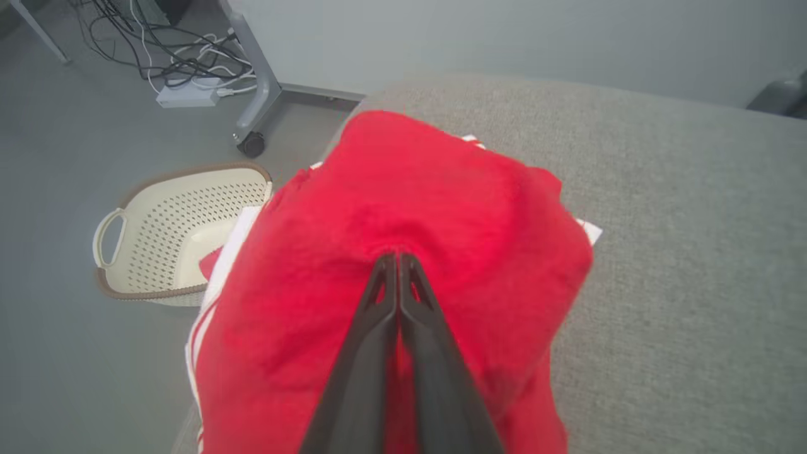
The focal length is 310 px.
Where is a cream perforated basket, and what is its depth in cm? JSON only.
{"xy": [170, 233], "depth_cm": 62.9}
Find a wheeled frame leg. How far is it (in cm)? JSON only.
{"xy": [252, 113], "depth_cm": 73.7}
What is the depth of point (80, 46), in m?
1.15
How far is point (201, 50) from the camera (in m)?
0.98
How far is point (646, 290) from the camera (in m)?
0.16
